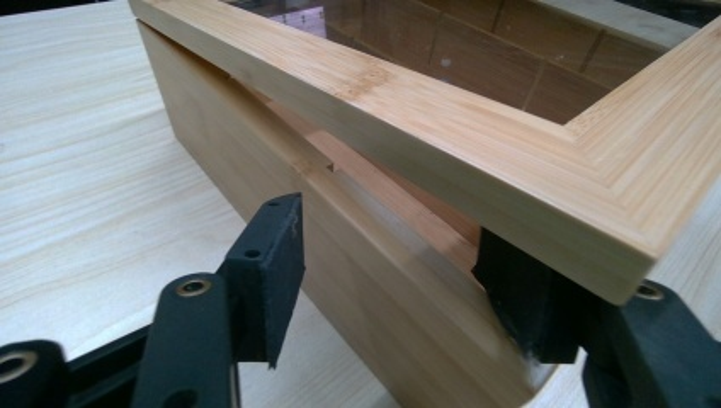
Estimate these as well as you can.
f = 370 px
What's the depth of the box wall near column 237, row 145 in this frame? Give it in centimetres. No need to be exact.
15 cm.

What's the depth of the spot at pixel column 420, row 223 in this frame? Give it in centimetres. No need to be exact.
20 cm.

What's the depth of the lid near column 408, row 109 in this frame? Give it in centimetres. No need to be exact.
7 cm.

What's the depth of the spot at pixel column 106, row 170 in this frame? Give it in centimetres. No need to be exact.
21 cm.

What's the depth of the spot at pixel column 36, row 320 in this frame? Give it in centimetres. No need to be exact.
15 cm.

